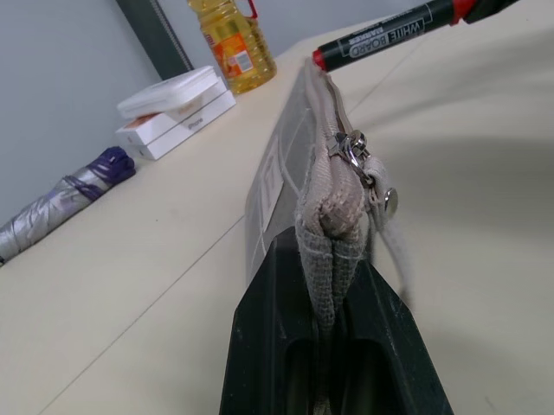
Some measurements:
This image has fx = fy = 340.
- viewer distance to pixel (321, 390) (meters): 0.07
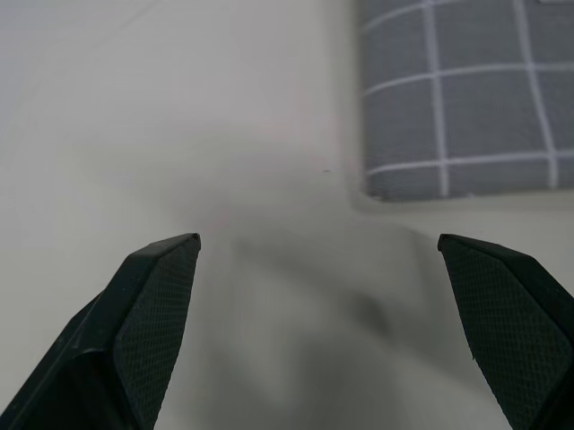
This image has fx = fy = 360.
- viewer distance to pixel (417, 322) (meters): 0.11
